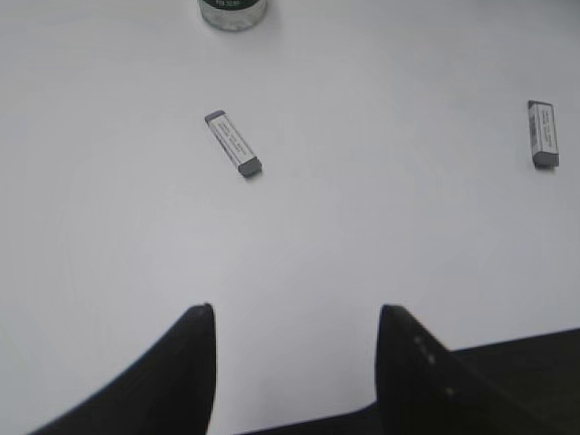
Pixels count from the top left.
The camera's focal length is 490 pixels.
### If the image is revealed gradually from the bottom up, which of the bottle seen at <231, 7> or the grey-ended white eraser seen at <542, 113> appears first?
The grey-ended white eraser.

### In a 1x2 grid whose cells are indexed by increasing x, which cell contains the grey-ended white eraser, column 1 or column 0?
Column 1.

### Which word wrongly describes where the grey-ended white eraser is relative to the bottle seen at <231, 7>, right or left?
Left.

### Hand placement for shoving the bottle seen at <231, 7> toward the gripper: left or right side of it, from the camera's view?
Left.

